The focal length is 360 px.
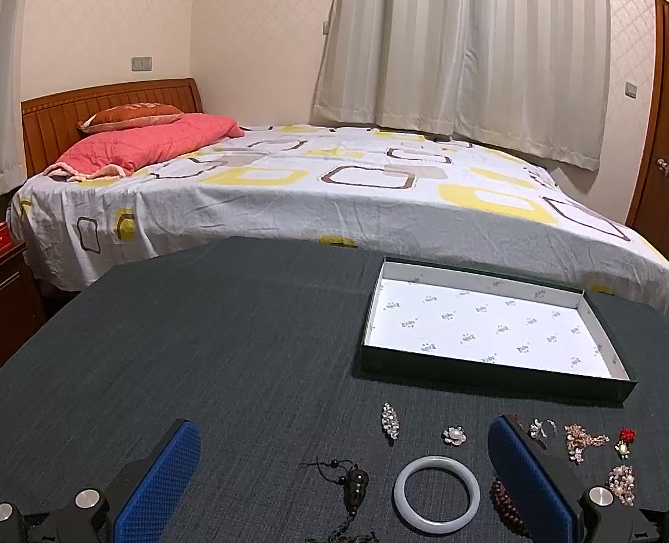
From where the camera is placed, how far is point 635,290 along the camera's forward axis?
1.924ft

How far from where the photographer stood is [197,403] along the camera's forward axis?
0.31 meters

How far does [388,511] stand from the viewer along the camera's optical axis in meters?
0.22

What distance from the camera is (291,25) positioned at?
70.56 inches

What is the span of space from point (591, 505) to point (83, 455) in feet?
1.20

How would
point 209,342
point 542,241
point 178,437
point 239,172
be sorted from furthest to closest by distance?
point 239,172, point 542,241, point 209,342, point 178,437

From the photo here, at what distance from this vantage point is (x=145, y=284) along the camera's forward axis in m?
0.52

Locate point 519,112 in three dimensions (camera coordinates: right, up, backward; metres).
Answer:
(0.990, 0.909, -1.644)

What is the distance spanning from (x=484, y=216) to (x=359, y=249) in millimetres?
253

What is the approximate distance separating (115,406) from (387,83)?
1937 mm

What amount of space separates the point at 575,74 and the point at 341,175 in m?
1.70

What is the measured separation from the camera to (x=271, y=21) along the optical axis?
1797 millimetres

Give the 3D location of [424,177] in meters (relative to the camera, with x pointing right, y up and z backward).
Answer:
(0.230, 0.252, -0.896)

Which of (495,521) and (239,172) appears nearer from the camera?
(495,521)

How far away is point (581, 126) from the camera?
5.177 ft

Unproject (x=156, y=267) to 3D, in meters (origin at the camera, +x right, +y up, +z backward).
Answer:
(-0.314, 0.015, -0.581)

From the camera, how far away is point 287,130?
1822 mm

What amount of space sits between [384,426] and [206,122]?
5.285ft

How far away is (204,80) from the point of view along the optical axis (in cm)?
203.8

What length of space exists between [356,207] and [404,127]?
1.38 m

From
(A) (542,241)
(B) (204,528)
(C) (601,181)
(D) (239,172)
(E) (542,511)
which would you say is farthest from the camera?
(C) (601,181)

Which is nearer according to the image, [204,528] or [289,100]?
[204,528]

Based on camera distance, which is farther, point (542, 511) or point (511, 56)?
point (511, 56)
